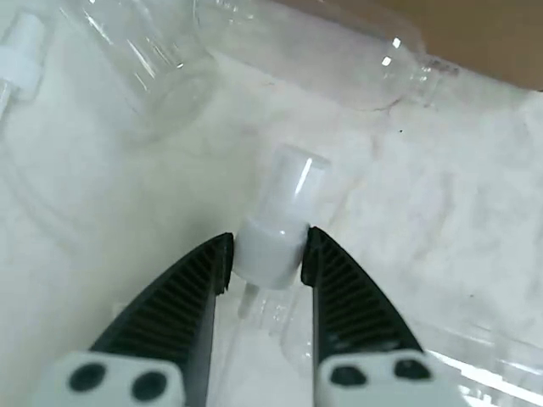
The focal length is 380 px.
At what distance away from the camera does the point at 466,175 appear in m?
0.17

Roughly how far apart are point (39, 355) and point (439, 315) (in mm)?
178

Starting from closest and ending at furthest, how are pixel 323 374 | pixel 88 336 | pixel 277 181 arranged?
pixel 323 374
pixel 277 181
pixel 88 336

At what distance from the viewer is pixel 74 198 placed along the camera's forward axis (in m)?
0.18

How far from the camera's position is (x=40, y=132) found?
0.631 ft

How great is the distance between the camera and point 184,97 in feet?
0.62

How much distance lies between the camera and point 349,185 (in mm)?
176

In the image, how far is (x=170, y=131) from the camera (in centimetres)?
18.7

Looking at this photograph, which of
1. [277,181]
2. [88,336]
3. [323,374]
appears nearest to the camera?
[323,374]

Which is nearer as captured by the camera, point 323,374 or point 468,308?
point 323,374

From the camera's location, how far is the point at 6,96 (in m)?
0.20

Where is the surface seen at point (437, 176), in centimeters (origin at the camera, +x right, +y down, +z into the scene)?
(7.1, -1.2, 17.3)

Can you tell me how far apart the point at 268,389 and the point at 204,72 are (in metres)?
0.15

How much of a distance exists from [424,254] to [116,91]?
167mm

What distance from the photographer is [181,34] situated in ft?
0.65

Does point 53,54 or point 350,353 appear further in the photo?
point 53,54

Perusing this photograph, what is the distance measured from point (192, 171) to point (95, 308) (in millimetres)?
76

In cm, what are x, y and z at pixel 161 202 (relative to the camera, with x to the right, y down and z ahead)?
(-5.6, -0.1, 18.1)

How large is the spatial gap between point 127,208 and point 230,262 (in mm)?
73

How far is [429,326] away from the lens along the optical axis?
0.16 meters

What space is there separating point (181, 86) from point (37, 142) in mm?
77

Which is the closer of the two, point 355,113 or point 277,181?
point 277,181

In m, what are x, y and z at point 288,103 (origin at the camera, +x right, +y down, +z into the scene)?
(0.004, -0.048, 0.185)
